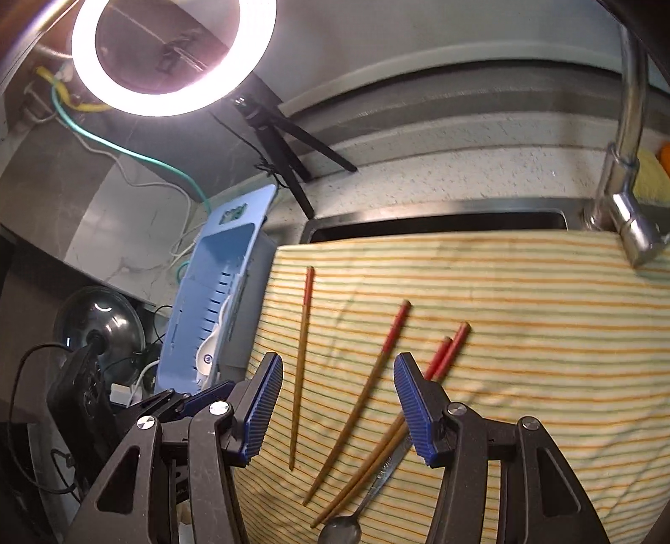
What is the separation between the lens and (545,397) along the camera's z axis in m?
0.122

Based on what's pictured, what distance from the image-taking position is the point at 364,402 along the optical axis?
19.9 cm

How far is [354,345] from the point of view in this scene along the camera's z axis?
227mm

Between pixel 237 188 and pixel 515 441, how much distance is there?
58.2cm

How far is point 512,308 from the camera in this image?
0.165 meters

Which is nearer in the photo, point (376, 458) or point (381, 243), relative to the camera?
point (376, 458)

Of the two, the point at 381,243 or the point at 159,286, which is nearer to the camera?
the point at 381,243

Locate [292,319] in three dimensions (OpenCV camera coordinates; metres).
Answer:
(-0.047, 0.051, 0.280)

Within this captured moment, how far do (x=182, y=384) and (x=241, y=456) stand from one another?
0.383 m

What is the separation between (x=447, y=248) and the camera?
8.52 inches

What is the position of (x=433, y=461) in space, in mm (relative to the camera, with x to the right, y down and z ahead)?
(30, 56, 59)

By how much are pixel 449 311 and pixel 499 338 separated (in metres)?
0.047

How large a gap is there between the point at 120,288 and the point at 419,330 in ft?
1.982

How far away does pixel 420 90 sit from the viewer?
10.67 inches

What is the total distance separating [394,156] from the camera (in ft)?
1.147

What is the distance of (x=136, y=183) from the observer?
467mm

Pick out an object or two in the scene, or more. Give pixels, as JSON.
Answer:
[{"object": "ring light", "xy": [171, 52]}, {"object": "pot lid", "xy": [99, 322]}, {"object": "metal spoon", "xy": [340, 534]}, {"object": "chrome faucet", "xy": [627, 137]}]

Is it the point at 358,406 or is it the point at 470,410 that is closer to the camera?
the point at 470,410
